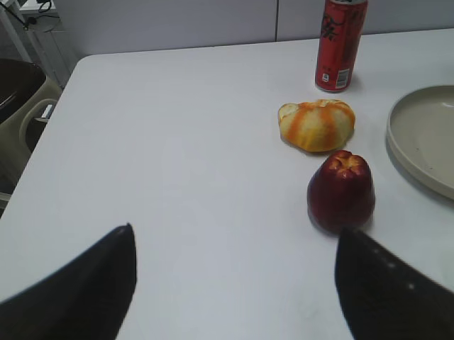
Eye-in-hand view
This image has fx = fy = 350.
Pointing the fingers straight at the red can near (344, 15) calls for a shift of 15 centimeters to the right and 8 centimeters up.
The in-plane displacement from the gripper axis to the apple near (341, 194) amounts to 11 centimeters to the right and 8 centimeters down.
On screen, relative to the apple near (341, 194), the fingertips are lower.
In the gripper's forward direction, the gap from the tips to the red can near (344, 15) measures 39 centimeters.
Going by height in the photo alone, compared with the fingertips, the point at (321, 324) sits lower.
